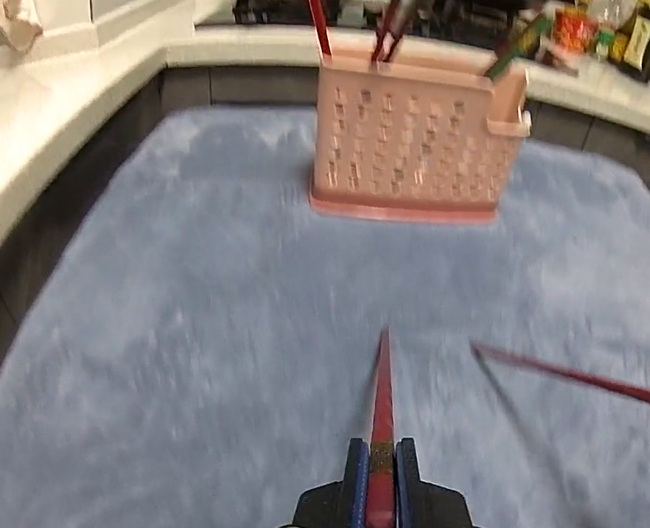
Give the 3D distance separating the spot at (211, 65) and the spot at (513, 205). 55.9 cm
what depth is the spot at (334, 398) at 27.8 cm
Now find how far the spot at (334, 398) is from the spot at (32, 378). 22.3 cm
